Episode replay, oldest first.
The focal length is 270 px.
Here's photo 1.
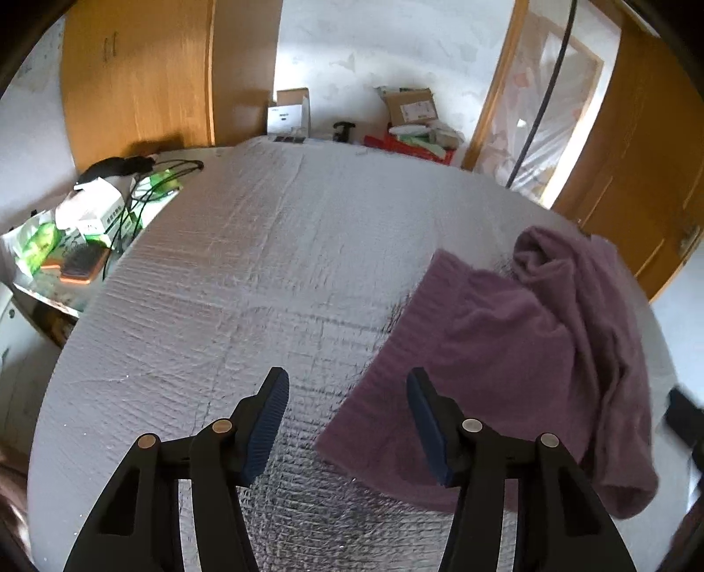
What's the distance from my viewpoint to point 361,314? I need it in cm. 17.9 cm
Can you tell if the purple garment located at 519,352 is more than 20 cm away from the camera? No
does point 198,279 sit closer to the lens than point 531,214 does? Yes
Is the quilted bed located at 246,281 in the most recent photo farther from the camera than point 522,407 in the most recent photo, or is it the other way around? The quilted bed located at 246,281 in the most recent photo
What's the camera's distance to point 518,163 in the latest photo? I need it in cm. 128.4 cm
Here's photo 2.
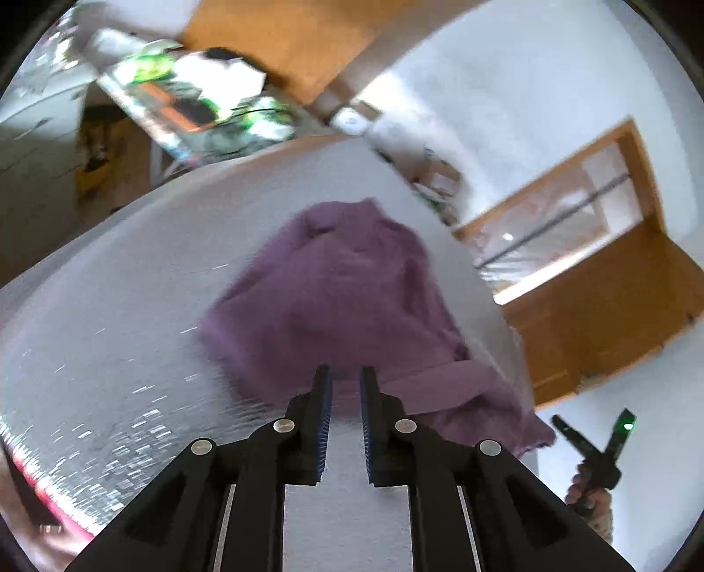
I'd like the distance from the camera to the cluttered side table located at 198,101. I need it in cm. 39.5 cm
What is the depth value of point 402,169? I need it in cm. 134.2 cm
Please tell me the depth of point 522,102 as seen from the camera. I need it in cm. 89.2 cm
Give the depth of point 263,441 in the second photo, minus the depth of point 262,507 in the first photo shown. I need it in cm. -3.4 cm
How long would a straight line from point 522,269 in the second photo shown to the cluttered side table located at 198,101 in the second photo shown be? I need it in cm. 214.5 cm
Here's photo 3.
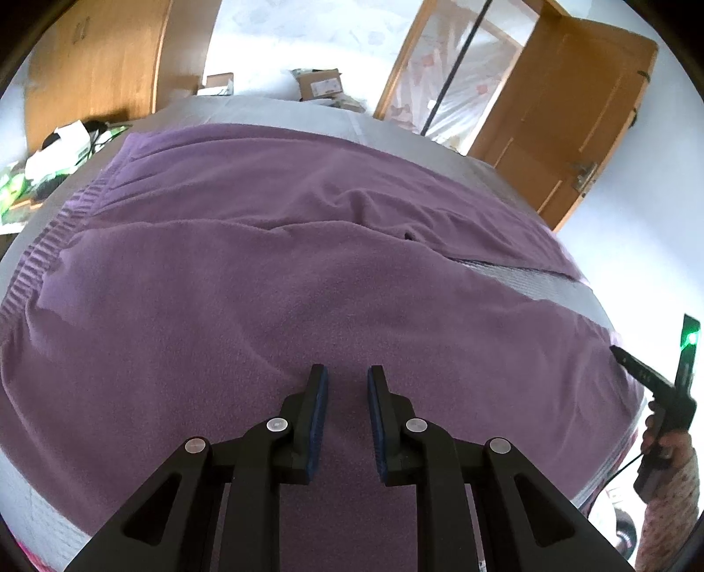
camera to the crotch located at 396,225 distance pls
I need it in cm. 19.6 cm
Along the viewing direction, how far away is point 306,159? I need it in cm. 23.8 cm
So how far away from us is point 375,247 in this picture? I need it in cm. 16.0 cm
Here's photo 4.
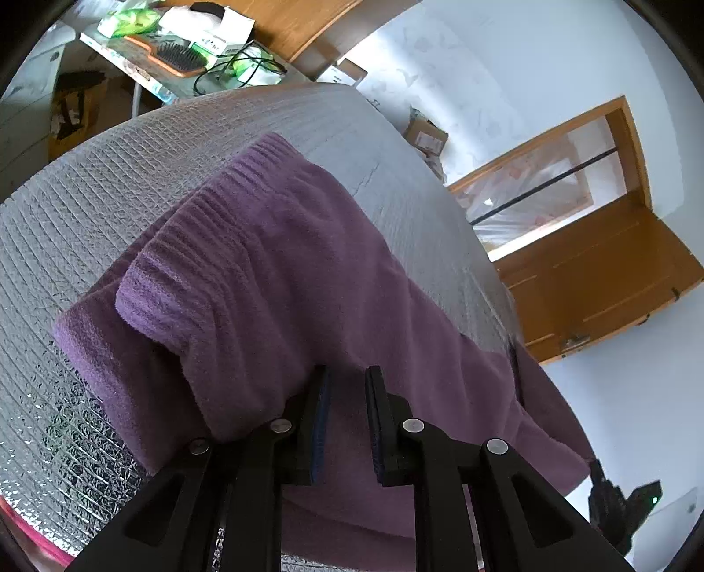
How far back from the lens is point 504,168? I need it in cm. 143.0 cm
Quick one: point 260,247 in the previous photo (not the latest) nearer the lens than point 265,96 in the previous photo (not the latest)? Yes
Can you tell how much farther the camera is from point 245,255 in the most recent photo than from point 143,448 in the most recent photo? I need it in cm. 4.0 cm
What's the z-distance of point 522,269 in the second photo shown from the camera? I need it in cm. 176.5 cm
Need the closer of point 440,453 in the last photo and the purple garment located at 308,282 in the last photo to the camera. Point 440,453 in the last photo
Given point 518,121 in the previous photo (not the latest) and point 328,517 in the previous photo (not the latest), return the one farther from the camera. Point 518,121 in the previous photo (not the latest)
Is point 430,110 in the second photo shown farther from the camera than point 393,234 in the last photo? Yes
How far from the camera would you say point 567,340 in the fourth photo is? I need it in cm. 107.3 cm
